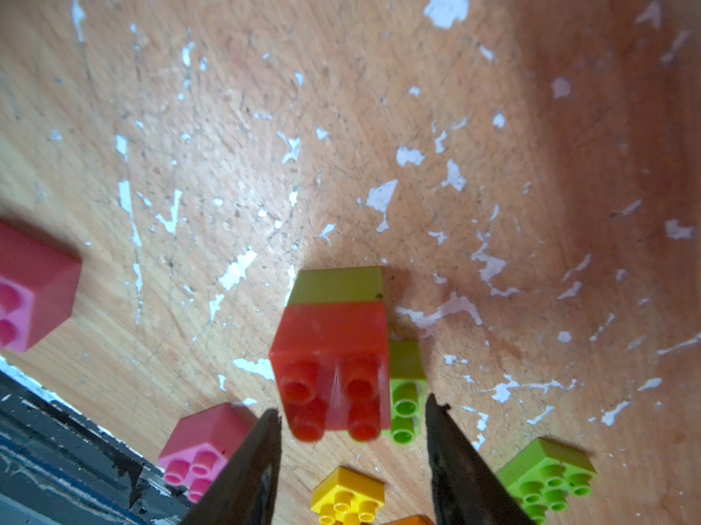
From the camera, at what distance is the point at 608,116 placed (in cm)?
8.1

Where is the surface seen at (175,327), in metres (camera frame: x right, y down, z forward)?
(-0.074, 0.025, 0.126)

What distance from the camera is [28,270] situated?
101mm

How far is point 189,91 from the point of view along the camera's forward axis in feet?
0.278

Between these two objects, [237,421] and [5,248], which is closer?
[5,248]

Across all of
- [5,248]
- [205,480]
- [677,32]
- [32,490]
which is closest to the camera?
[677,32]

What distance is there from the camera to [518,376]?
129 millimetres

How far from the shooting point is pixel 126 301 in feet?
0.398

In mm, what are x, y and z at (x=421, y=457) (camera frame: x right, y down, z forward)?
(38, 98, 161)

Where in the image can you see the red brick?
(334, 364)

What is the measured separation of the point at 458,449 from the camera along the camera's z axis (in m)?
0.075

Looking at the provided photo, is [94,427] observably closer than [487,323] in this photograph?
No

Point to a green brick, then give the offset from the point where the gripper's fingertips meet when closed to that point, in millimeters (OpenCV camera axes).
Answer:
(338, 284), offset (-6, -42, 4)

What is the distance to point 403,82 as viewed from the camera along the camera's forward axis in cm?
8.1

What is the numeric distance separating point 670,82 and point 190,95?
133mm

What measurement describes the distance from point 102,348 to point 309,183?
0.121 metres

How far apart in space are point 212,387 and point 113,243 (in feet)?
0.242

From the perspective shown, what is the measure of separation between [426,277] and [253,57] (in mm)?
84

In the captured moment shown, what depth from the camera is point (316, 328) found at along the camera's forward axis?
8.3 centimetres
